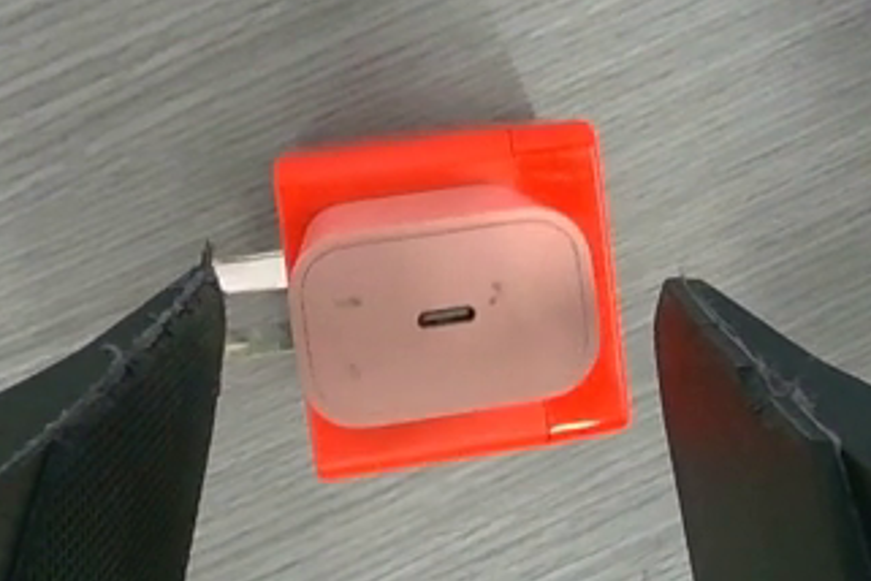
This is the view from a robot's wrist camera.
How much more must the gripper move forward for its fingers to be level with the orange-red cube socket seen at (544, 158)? About 0.043 metres
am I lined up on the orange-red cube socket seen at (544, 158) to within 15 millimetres No
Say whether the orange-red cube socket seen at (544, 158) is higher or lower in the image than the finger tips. Higher
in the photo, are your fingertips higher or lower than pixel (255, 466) Higher
